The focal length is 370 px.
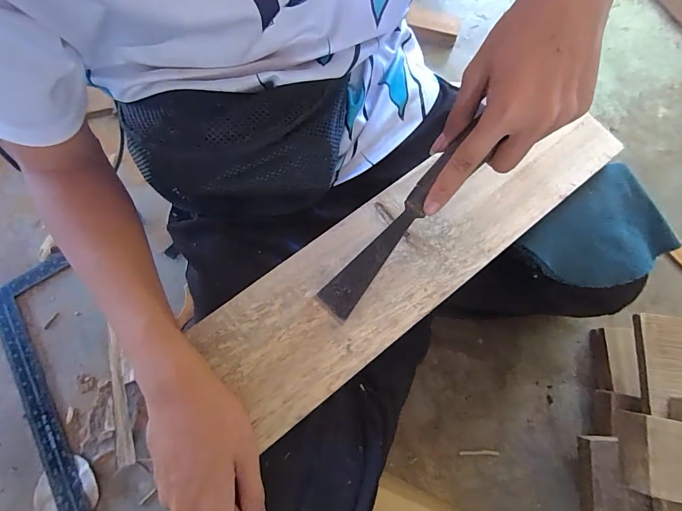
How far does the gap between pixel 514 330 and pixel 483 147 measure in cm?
43.8

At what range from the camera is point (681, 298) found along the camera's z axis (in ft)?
1.990

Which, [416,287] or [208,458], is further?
[416,287]

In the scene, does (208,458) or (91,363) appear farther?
(91,363)

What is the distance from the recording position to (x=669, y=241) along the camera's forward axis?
43.1 cm

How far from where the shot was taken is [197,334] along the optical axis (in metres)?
0.318

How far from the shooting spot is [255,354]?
32.0cm

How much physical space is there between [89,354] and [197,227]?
38.0cm

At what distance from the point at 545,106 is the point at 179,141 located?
27.8 centimetres

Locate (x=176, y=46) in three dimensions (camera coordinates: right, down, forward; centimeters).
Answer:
(-12.3, -15.7, 26.8)

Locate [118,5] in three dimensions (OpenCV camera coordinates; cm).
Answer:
(-13.5, -15.1, 21.5)

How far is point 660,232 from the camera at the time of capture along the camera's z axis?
430 millimetres

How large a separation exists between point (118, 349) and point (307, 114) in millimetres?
510

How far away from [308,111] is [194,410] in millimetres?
261

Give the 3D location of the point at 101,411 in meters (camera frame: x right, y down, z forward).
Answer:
(-0.375, 0.243, 0.568)

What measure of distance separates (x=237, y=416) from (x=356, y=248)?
177 millimetres

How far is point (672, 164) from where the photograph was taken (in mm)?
673

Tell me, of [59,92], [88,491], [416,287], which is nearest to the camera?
[59,92]

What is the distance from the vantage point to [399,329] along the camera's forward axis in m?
0.340

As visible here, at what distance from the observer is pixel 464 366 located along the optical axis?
1.923ft

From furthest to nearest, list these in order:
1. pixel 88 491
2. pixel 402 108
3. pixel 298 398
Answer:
pixel 88 491 → pixel 402 108 → pixel 298 398

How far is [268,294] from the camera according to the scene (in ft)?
1.090

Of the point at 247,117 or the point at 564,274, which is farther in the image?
the point at 564,274
